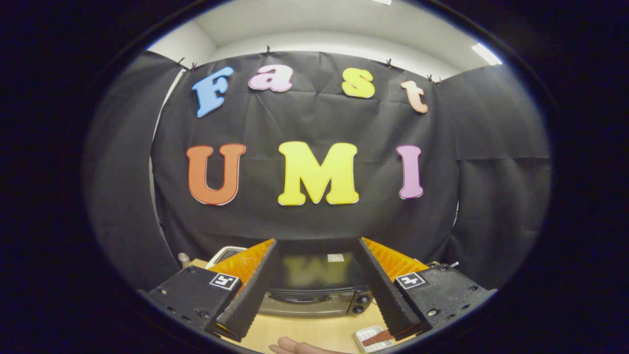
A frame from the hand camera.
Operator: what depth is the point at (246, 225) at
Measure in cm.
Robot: The depth is 61.3 cm.
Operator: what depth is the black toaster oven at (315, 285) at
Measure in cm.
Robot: The depth is 30.7 cm.
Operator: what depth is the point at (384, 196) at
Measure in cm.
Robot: The depth is 69.1 cm.
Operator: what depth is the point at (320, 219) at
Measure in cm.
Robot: The depth is 66.0 cm.
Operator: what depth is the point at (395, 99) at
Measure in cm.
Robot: The depth is 72.9 cm.
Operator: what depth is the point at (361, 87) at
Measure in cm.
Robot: The depth is 71.1 cm.
